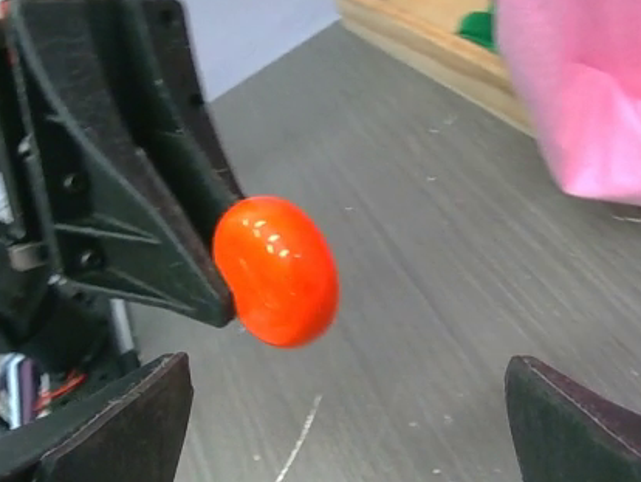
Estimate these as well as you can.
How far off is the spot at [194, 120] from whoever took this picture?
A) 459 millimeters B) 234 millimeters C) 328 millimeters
B) 234 millimeters
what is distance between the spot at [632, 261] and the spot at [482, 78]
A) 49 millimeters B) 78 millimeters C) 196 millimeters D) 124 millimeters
C) 196 millimeters
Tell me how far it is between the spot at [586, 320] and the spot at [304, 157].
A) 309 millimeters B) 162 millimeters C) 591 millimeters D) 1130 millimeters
A) 309 millimeters
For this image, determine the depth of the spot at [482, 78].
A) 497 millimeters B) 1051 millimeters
A) 497 millimeters
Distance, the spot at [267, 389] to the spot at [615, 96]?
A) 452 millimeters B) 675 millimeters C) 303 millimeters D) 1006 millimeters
C) 303 millimeters
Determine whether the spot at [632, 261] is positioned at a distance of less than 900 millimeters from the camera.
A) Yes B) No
A) Yes
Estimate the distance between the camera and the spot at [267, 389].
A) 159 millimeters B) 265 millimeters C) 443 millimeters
C) 443 millimeters
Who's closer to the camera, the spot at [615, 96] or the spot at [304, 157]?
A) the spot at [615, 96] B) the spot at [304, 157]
A) the spot at [615, 96]
